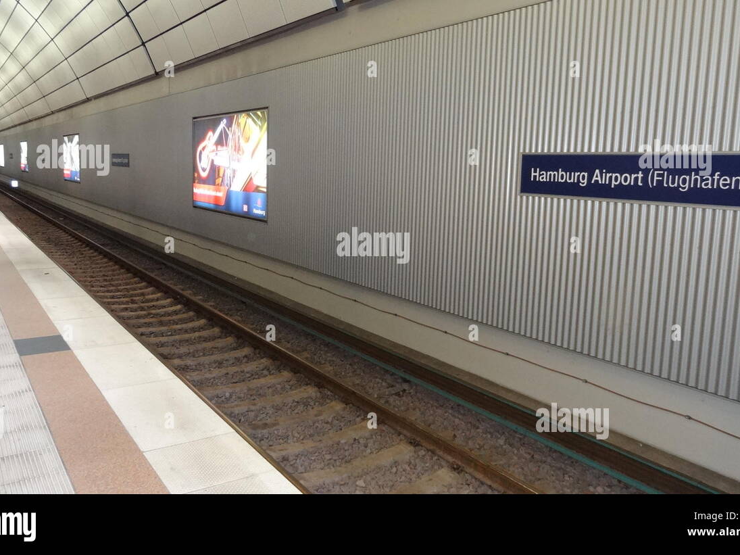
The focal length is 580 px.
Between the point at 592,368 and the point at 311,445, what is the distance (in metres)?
2.45

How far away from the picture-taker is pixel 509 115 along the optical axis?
5.36m

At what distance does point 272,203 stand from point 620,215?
6106 mm

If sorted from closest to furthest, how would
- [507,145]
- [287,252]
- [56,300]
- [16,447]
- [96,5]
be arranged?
[16,447]
[507,145]
[56,300]
[287,252]
[96,5]

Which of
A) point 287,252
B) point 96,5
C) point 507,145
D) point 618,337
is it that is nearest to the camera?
point 618,337

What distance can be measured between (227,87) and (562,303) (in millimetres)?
7789

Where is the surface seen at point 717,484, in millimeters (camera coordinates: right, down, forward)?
(2357, 1402, 3925)

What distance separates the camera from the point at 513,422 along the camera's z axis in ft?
16.4

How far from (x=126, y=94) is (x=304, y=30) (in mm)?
9837

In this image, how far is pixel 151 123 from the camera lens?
1416 centimetres

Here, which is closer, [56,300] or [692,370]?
[692,370]

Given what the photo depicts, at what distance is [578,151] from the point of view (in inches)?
188

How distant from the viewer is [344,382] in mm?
5908

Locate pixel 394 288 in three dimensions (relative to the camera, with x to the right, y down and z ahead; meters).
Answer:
(0.30, 0.13, 7.02)

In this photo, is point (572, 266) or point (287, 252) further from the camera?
point (287, 252)

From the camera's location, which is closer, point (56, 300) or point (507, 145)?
point (507, 145)

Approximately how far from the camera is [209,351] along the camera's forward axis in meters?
7.07

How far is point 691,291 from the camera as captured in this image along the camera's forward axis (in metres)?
4.14

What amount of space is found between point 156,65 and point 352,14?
7.74m

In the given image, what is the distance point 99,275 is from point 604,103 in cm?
970

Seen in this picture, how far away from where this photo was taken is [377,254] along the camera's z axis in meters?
7.24

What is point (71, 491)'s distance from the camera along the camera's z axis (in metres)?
3.07

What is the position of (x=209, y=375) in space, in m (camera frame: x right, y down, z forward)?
(-1.72, 1.05, 6.22)
